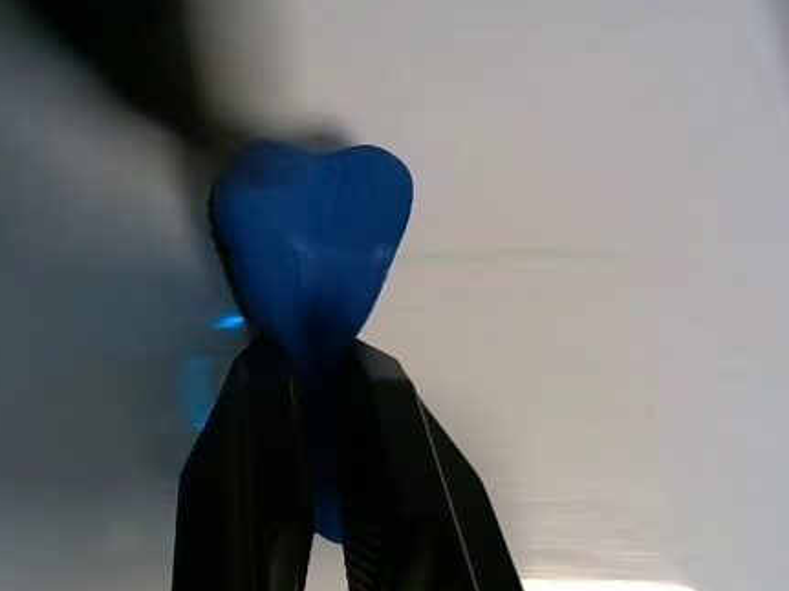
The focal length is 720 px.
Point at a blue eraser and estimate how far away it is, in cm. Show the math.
Position in the image: (312, 235)
Edge pixels: (210, 213), (379, 288)
Apparent size = sqrt((379 - 210)**2 + (288 - 213)**2) = 185 px
Actual size ~ 3.4 cm
Distance from the camera = focal length * actual size / apparent size = 720 * 3.4 / 185 = 13.2 cm
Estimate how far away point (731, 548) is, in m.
0.174
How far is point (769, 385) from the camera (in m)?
0.172
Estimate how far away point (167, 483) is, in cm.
16.9
